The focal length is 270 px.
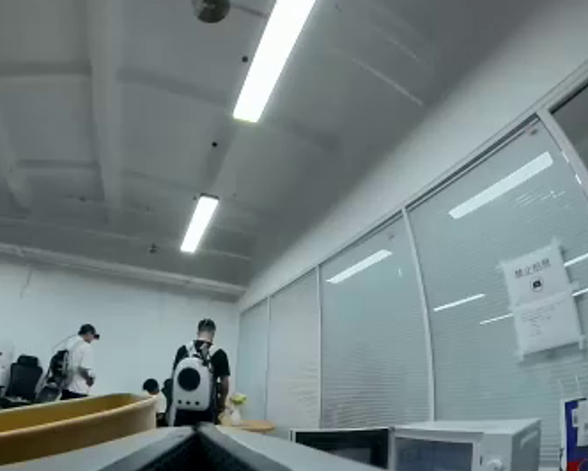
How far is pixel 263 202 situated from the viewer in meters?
3.750

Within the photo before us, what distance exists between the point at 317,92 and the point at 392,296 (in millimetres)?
1902

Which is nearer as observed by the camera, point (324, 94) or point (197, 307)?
point (324, 94)

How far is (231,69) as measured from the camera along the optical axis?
2.339 meters

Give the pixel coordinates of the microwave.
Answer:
[463,463]

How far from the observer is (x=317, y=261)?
2778 millimetres

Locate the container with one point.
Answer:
[29,427]

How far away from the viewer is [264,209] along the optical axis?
12.686 feet

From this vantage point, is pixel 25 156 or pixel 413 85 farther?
pixel 25 156

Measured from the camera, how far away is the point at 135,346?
3.200m

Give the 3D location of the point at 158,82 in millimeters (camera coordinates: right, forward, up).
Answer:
(-1170, 2279, 1546)

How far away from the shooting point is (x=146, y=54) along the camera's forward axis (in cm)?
203.1

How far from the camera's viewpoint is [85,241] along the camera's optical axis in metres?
3.406

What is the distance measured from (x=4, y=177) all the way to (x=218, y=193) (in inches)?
119.49

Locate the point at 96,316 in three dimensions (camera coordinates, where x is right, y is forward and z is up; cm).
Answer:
(-285.5, 308.2, -112.1)

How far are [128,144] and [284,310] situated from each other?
2.722m

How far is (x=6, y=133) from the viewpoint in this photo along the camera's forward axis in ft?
6.740

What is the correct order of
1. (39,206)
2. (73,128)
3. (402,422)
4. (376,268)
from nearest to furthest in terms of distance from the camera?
1. (402,422)
2. (376,268)
3. (73,128)
4. (39,206)

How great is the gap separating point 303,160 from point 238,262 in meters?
2.217
